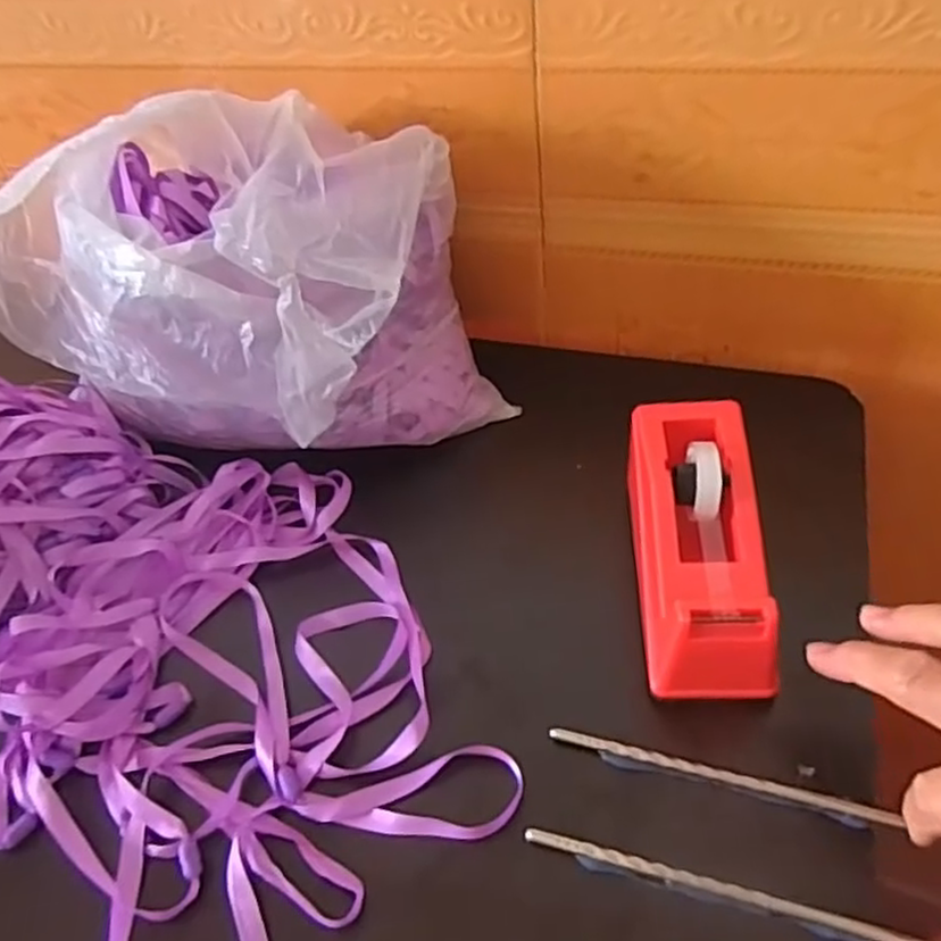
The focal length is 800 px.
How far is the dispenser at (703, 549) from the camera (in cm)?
41.6
